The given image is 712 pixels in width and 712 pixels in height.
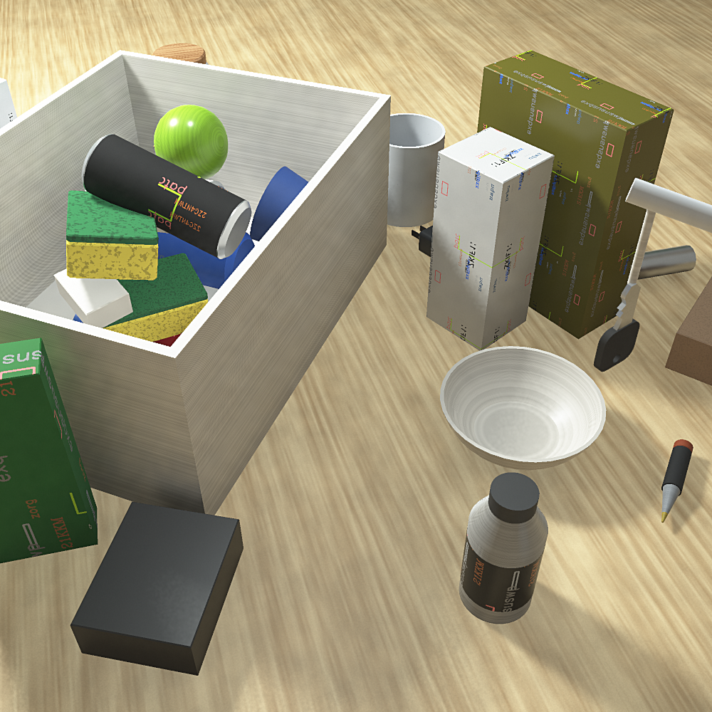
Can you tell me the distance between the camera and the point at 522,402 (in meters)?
0.72

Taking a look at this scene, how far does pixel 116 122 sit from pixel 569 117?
0.47 meters

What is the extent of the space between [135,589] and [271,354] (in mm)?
209

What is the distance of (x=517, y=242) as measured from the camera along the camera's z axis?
725 mm

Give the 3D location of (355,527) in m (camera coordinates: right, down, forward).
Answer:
(0.000, 0.129, 0.631)

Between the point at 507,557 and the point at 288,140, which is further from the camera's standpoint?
the point at 288,140

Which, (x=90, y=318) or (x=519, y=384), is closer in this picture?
(x=90, y=318)

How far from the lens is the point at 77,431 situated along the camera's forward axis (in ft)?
2.02

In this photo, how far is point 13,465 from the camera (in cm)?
54.7

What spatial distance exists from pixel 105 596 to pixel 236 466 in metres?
0.15

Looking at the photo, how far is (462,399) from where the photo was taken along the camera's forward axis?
2.326 feet

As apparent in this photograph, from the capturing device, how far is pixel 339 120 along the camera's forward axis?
82.5 cm

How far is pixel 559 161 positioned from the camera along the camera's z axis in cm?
71.8

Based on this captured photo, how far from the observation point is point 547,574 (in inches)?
23.64

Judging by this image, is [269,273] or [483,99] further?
[483,99]

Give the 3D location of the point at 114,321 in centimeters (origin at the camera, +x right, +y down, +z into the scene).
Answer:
(-19.5, -2.8, 67.9)

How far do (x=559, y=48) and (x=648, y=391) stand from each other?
2.535 feet
